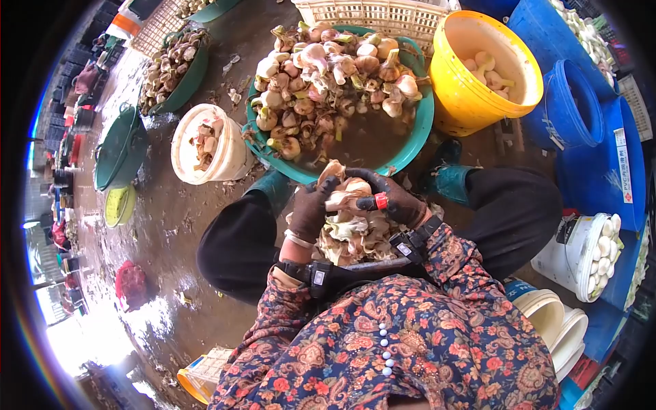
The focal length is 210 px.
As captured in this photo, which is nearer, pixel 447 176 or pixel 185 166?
pixel 447 176

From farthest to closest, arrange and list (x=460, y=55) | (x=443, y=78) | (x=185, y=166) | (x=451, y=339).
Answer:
(x=185, y=166) → (x=460, y=55) → (x=443, y=78) → (x=451, y=339)

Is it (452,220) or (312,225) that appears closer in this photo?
(312,225)

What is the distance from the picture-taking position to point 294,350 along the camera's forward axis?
0.613 feet

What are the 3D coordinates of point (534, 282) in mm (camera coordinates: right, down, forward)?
(882, 348, 634)

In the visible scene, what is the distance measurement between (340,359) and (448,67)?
53.8cm

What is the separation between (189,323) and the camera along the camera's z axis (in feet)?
2.903

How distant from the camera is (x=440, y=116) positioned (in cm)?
58.0

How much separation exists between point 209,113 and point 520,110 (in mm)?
890

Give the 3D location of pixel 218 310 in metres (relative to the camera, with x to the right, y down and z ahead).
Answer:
(-0.629, 0.510, 0.815)

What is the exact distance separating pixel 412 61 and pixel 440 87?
0.433ft

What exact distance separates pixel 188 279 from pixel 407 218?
1111 mm

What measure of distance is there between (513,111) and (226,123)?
729 millimetres

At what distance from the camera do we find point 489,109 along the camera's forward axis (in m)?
0.355

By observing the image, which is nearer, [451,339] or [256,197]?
[451,339]

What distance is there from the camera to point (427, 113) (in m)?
0.504

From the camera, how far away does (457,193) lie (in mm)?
458

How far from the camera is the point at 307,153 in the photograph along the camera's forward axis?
0.579 m

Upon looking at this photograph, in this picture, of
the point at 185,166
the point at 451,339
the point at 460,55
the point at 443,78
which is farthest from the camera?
the point at 185,166

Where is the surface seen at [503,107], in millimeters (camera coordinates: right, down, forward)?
(336, -213, 317)

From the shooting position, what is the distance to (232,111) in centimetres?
72.1

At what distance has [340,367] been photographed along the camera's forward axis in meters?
0.170

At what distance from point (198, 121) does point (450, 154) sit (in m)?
0.858
